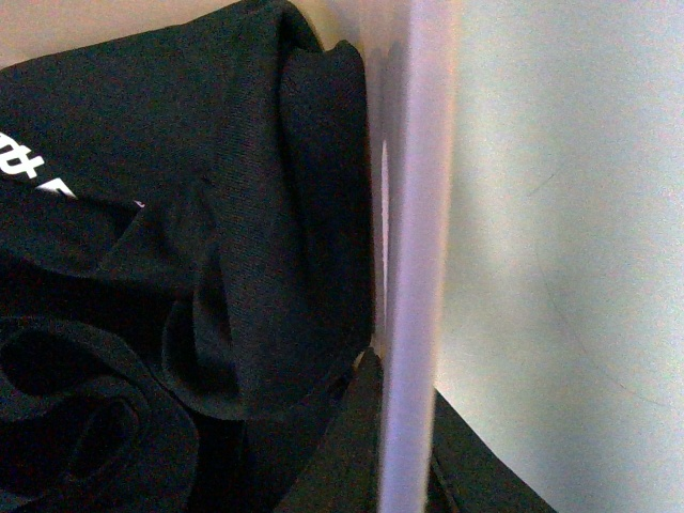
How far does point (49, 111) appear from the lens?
157mm

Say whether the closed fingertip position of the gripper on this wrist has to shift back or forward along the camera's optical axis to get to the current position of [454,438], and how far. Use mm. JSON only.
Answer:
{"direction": "back", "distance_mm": 30}

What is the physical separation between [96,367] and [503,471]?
7.20 inches

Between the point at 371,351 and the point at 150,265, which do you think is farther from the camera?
the point at 150,265

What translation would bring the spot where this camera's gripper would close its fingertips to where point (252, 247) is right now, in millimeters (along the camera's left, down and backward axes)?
(29, -26, -2)

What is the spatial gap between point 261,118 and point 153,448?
15.9cm

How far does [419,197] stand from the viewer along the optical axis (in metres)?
0.08

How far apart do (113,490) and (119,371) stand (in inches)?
2.13

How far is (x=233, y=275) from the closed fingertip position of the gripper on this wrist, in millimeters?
39

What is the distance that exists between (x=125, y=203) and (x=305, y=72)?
0.352ft

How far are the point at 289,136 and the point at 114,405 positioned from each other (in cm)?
15.2

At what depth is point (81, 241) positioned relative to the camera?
0.594 feet

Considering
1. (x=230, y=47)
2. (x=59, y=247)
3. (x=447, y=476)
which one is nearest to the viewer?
(x=447, y=476)

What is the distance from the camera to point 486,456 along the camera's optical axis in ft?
0.22

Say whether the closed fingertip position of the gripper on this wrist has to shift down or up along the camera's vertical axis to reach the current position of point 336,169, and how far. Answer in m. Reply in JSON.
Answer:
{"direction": "up", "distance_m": 0.046}

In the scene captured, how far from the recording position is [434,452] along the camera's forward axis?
0.07 m

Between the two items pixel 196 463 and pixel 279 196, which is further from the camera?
pixel 196 463

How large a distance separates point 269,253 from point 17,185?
14.5cm

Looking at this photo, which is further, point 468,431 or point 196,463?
point 196,463

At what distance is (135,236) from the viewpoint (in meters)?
0.17

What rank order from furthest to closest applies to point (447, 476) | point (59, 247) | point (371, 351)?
point (59, 247) → point (371, 351) → point (447, 476)

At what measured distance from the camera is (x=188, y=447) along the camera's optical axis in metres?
0.19

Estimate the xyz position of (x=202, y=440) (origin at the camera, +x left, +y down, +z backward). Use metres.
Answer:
(0.062, 0.079, -0.186)

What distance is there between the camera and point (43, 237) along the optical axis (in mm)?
181

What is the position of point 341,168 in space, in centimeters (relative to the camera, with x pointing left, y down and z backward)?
(0.0, -2.4, -11.1)

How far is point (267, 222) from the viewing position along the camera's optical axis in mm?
103

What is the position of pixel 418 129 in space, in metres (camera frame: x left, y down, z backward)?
(-0.015, -0.026, -0.084)
